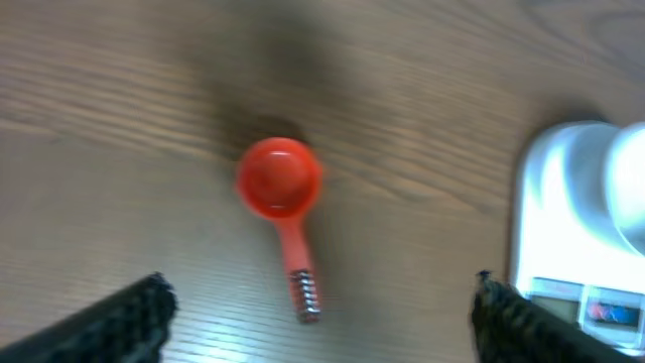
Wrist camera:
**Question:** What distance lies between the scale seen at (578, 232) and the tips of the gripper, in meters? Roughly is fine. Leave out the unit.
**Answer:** 0.31

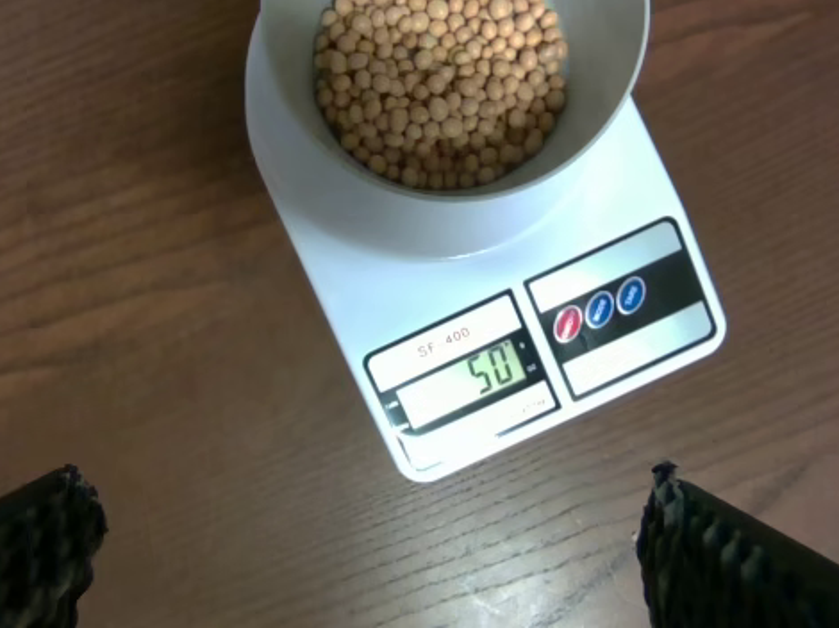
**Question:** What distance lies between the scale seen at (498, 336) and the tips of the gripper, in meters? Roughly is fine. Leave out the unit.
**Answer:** 0.16

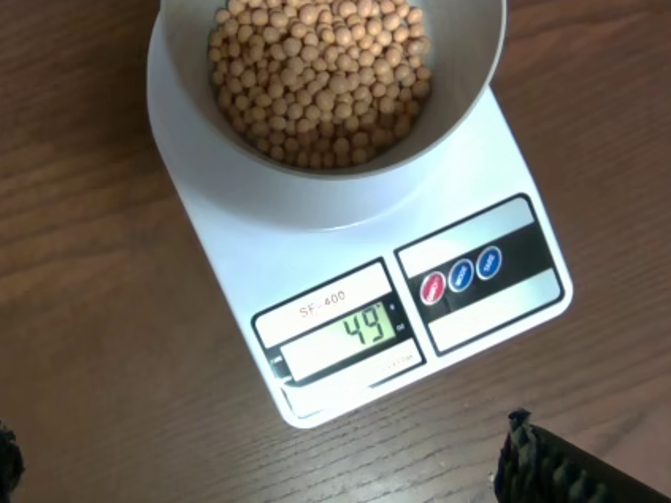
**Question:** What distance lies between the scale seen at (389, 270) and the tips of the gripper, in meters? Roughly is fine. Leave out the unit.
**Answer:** 0.16

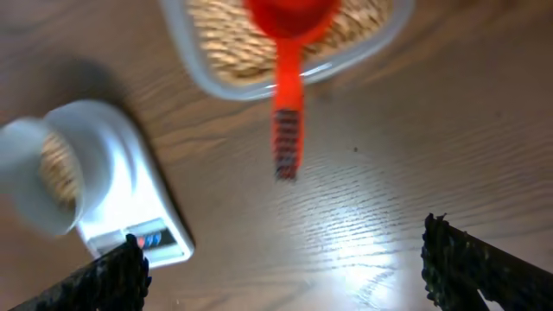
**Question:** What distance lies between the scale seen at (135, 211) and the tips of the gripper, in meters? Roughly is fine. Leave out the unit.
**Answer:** 0.29

